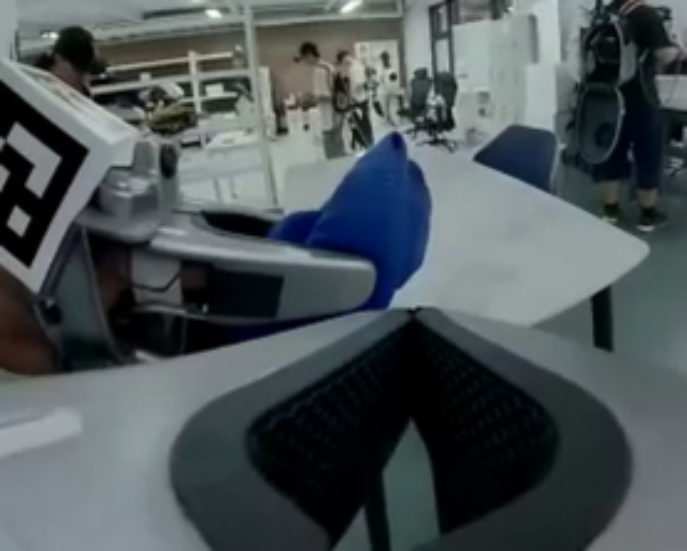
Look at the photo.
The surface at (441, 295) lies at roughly 25 in from the camera.
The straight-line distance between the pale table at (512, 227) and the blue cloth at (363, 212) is 28 in.
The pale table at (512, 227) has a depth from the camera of 31 in.
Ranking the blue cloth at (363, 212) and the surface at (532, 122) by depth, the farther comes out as the surface at (532, 122).
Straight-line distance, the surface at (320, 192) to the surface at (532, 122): 133 in.
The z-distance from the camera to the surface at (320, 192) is 47 in.
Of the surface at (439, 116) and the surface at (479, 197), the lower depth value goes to the surface at (479, 197).
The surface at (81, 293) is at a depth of 7 in.
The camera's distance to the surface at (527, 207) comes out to 34 in.
